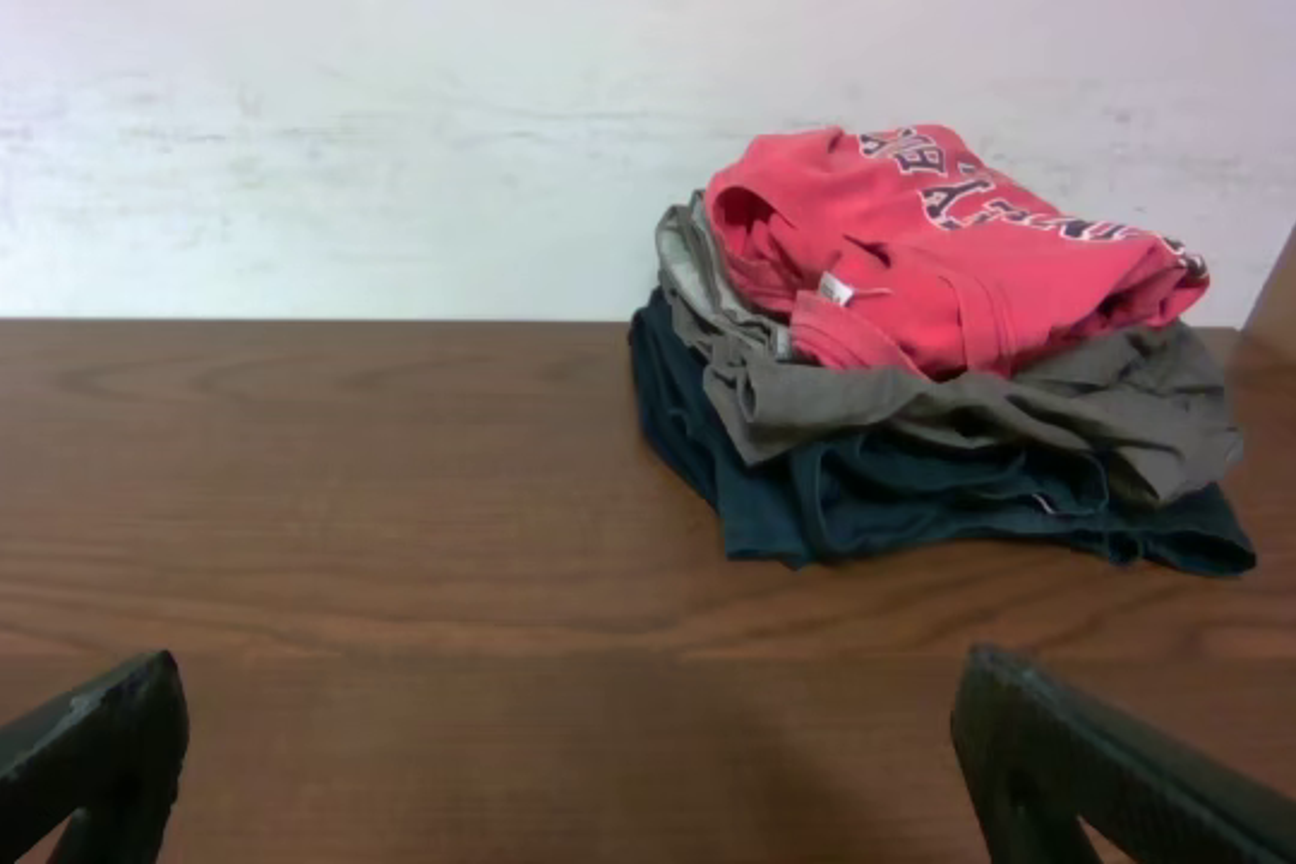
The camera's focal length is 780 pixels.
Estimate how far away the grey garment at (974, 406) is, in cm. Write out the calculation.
Real size ≈ 24.6 cm
Endpoints: (707, 395), (1230, 418)
Size in the image = √((1230 - 707)² + (418 - 395)²) = 524 px
Depth = focal length · real size / size in the image = 780 · 24.6 / 524 = 36.6 cm
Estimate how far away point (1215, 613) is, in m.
0.346
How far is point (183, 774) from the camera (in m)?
0.273
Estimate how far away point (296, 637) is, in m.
0.329
